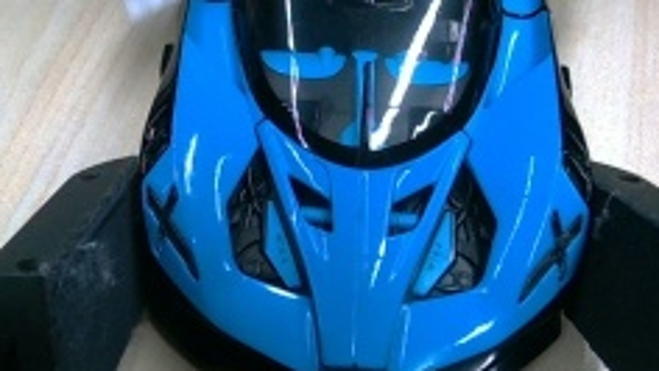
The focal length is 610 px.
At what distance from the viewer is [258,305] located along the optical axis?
0.244ft

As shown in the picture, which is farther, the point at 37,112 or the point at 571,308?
the point at 37,112

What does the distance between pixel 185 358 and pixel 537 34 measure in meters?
0.071

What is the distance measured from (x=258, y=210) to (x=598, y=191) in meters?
0.044

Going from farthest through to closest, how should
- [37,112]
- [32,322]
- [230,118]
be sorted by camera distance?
[37,112]
[230,118]
[32,322]

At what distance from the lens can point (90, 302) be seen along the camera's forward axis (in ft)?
0.228

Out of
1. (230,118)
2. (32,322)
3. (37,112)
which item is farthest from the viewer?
(37,112)

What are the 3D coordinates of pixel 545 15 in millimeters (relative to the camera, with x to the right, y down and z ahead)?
(32, -26, 91)

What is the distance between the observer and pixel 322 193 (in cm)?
7.7

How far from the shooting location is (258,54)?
0.085 m

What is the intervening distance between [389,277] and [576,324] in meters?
0.035

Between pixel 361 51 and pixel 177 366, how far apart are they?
56mm

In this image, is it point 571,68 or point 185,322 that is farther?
point 571,68

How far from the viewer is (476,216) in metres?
0.079

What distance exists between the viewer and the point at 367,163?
79 mm

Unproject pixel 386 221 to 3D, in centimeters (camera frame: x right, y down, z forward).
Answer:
(0.7, 0.4, 7.7)

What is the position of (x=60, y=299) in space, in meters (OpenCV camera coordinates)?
(-0.028, 0.012, 0.062)

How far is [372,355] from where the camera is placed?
0.073 meters

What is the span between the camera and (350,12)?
0.282 ft

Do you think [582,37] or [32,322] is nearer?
[32,322]

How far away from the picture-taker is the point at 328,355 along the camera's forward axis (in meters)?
0.073

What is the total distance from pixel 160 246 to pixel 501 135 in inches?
1.87

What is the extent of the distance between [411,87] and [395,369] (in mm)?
37
